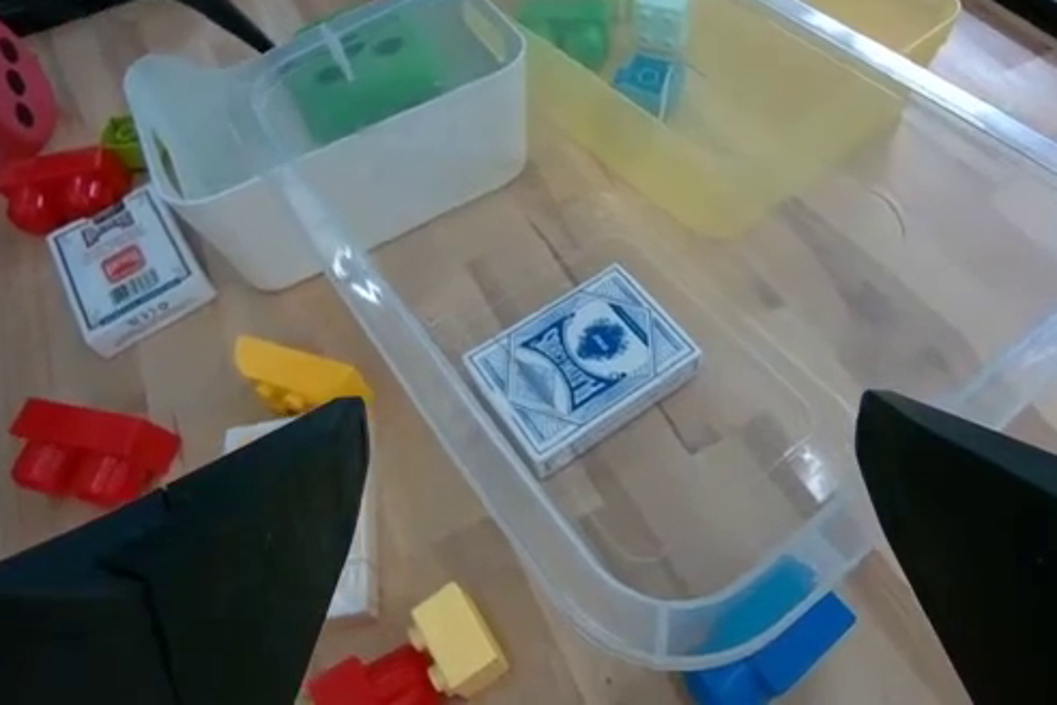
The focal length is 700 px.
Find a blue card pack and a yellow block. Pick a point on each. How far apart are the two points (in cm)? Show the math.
Blue card pack: pixel (583, 364), depth ~ 32.1 cm
Yellow block: pixel (450, 632), depth ~ 25.1 cm
Gap in the image plane ~ 10.5 cm
Depth gap = 32.1 - 25.1 = 7.0 cm
Straight-line distance = sqrt(gap in the image plane**2 + depth gap**2) = sqrt(10.5**2 + 7.0**2) = 12.6 cm
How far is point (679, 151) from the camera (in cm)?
34.7
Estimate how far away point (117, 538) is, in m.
0.064
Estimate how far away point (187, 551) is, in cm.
6.3
